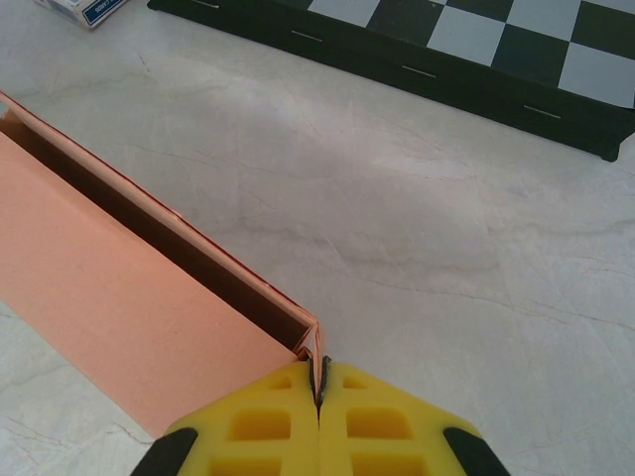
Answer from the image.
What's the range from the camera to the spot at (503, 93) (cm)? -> 24 cm
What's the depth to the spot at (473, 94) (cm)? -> 25 cm
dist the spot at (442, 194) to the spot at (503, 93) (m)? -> 0.07 m
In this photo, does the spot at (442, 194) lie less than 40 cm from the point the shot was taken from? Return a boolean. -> true
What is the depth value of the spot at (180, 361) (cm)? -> 11 cm
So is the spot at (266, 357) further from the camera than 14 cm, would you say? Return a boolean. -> false
